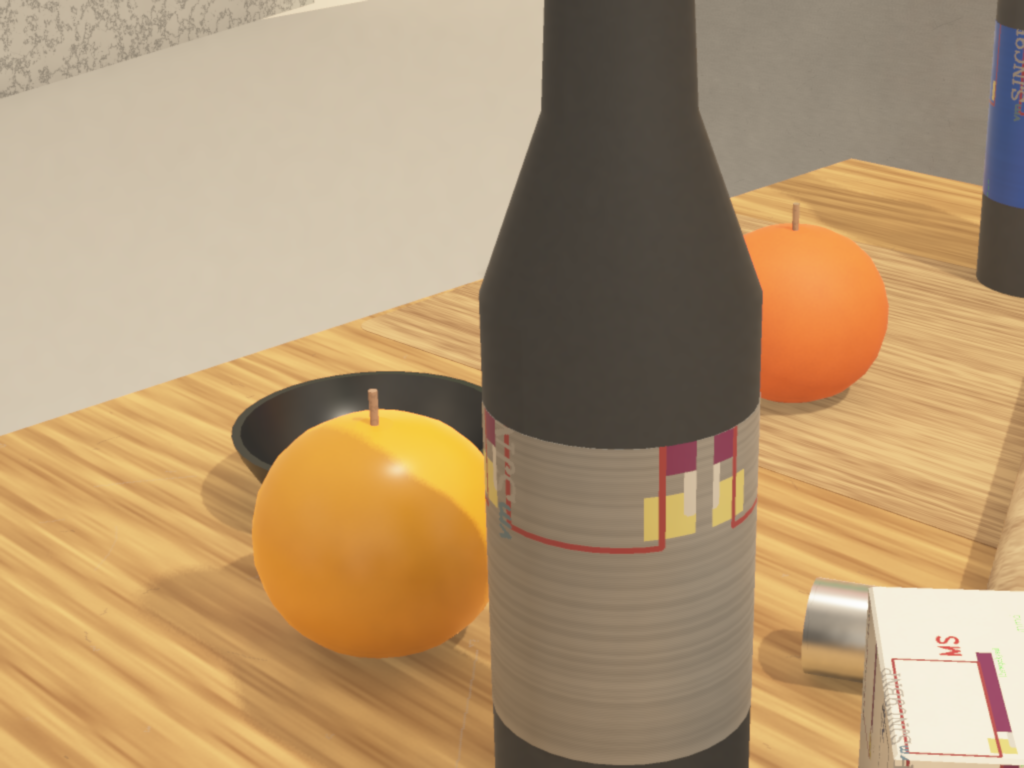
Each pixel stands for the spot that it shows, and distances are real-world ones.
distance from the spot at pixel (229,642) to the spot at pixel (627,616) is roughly 182 millimeters
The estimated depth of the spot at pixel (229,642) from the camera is 512 millimeters.
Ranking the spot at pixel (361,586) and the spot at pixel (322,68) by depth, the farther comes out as the spot at pixel (322,68).
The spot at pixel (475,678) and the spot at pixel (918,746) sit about 182 millimeters from each other.
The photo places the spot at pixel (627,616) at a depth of 367 millimeters.
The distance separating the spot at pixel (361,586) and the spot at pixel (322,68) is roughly 4698 millimeters.
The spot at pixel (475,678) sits 491 millimeters from the camera.
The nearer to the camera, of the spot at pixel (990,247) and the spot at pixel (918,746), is the spot at pixel (918,746).
